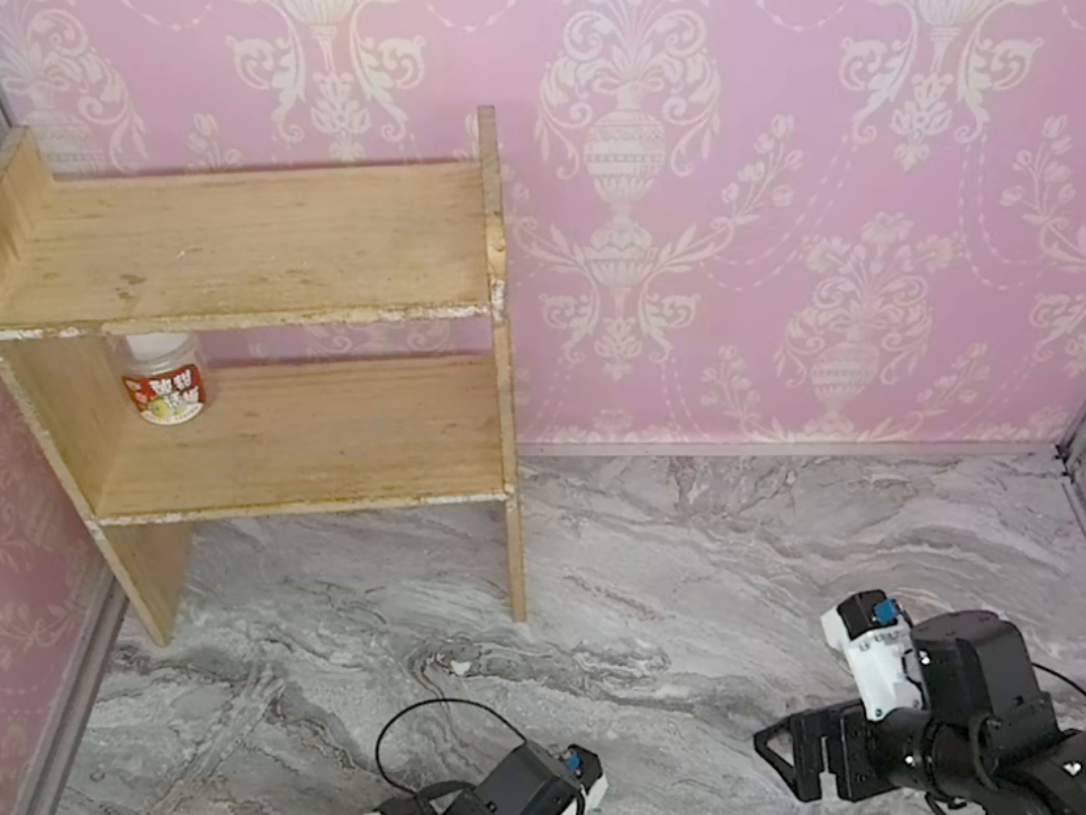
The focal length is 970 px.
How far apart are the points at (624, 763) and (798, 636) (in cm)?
24.9
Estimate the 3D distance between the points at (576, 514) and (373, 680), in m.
0.32
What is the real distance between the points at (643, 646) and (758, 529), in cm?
22.0
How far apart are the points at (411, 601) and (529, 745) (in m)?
0.41
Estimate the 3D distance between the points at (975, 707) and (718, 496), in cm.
60.3
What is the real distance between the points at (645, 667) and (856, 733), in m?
0.35
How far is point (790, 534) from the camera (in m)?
1.15
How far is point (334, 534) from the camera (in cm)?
115.4
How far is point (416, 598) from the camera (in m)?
1.09
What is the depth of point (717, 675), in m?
1.02
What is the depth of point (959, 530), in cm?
115.9
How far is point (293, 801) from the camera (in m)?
0.94
